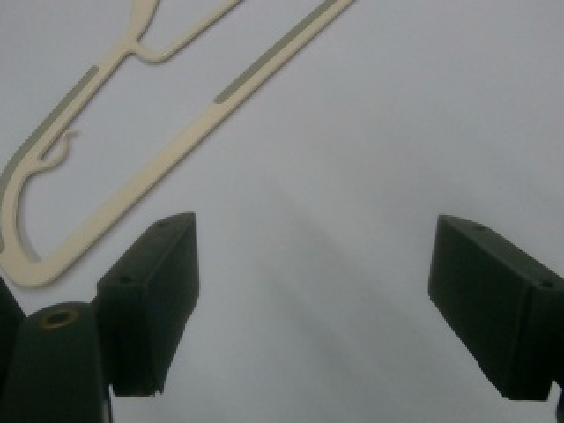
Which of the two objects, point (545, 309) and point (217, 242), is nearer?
point (545, 309)

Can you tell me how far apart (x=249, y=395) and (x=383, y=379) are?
0.185ft

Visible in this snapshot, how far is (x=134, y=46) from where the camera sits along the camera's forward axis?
232 millimetres

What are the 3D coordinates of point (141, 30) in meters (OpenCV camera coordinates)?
(-0.088, -0.114, 0.239)

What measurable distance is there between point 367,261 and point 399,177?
49mm

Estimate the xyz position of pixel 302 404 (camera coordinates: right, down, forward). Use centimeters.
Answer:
(0.8, 8.0, 15.7)

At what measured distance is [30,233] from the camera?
0.619 feet

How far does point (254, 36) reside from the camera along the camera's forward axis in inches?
9.31

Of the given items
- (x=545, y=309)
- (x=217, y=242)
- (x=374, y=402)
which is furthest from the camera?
(x=217, y=242)

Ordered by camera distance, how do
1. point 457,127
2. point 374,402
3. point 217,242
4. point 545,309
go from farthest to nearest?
point 457,127
point 217,242
point 374,402
point 545,309

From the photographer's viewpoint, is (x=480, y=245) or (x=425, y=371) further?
(x=425, y=371)

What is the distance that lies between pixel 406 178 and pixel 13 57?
244 millimetres

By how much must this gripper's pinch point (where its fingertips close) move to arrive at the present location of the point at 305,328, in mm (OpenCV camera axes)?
(2, 45, 57)

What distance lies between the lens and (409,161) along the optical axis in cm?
20.0

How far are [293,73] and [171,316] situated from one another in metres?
0.180

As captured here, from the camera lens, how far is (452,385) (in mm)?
159

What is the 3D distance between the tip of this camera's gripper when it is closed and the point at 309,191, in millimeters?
84

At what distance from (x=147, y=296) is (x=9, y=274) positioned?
151 millimetres

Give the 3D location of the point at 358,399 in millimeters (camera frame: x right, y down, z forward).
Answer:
(32, 78, 158)

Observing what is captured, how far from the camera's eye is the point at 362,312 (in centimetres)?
17.1

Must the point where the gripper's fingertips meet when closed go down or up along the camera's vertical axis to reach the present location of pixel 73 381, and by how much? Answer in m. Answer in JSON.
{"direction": "down", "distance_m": 0.017}

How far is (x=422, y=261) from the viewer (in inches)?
7.07

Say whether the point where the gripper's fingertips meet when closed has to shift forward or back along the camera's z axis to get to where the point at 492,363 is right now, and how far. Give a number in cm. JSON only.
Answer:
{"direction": "back", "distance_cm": 3.6}

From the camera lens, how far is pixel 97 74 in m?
0.225

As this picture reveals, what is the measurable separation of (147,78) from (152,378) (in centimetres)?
19.7

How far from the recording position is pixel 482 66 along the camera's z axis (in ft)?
0.734

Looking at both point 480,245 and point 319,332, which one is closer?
point 480,245
